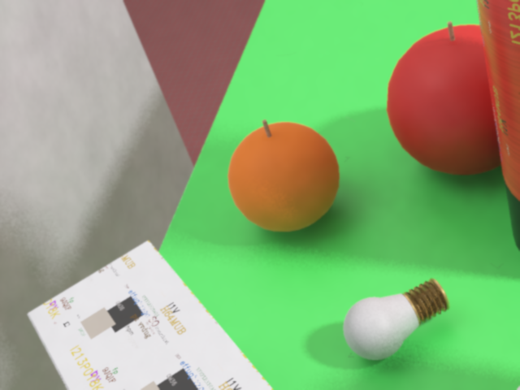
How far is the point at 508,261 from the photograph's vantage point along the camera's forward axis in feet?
1.405

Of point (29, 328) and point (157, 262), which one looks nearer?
point (157, 262)

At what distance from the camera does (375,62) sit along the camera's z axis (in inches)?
23.76

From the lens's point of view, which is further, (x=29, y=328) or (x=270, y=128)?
(x=29, y=328)

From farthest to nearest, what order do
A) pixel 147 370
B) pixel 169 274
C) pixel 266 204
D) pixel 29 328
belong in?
1. pixel 29 328
2. pixel 266 204
3. pixel 169 274
4. pixel 147 370

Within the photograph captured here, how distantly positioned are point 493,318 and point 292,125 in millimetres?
149

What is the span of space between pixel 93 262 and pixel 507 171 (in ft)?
1.910

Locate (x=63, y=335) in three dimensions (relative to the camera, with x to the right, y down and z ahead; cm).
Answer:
(-8.0, 5.7, 35.7)

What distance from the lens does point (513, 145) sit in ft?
1.242

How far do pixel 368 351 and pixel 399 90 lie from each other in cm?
14.4

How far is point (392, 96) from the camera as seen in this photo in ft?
1.526

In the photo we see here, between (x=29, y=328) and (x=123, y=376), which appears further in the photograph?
(x=29, y=328)

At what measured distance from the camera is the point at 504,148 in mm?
391

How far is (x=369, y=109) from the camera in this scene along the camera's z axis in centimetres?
56.3

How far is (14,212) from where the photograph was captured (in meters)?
0.783

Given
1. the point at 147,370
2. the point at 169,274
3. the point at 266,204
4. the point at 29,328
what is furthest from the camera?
the point at 29,328

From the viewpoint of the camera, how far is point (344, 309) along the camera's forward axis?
435mm

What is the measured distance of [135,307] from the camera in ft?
1.172

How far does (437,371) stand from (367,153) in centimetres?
17.2

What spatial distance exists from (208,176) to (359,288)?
6.01 inches

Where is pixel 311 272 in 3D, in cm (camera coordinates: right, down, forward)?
(2.7, 4.1, 46.2)

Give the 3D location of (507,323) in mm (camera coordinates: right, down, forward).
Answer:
(113, 59, 399)

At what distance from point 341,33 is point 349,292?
266mm
